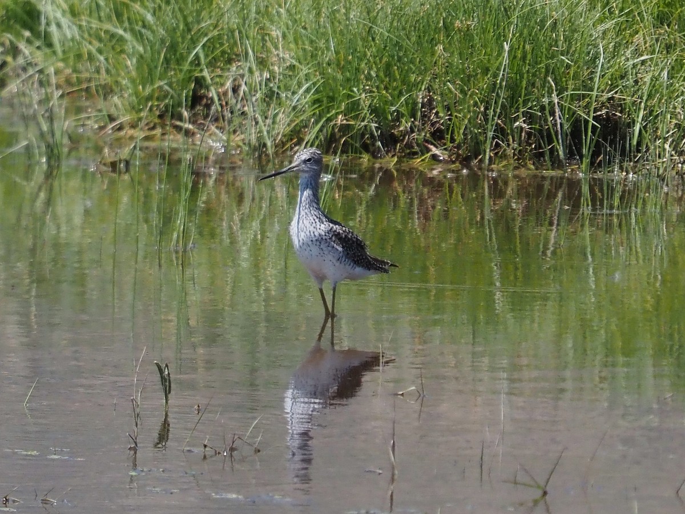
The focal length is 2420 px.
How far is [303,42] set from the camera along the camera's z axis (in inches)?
898

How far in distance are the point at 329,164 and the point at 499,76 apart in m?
1.92

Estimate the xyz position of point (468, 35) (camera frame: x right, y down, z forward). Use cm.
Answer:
(113, -198, 2164)

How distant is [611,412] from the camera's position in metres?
9.90

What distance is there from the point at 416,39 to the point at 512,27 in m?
1.19

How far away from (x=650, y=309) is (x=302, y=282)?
94.1 inches

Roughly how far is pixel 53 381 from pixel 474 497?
2893mm

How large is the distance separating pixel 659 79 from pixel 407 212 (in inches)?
142

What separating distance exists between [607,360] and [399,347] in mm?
1074

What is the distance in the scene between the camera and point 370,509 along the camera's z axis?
7.99 m

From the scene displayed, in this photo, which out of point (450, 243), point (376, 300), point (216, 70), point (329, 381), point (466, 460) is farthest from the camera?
point (216, 70)

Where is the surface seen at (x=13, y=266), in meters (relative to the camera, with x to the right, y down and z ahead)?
(-2.01, 0.06, 14.79)

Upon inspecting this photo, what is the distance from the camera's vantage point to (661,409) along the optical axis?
32.9 feet

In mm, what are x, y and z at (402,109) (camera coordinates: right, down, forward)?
(548, -1344, 22016)

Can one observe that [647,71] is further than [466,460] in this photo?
Yes

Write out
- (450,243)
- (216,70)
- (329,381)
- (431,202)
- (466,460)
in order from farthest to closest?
(216,70)
(431,202)
(450,243)
(329,381)
(466,460)

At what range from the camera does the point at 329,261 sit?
43.2ft

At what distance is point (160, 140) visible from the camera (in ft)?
71.8

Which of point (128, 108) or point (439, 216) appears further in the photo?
point (128, 108)

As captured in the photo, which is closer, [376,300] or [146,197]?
[376,300]

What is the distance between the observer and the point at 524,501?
8180 millimetres

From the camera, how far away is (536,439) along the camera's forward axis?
9.27 meters

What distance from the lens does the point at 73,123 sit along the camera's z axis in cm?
2552
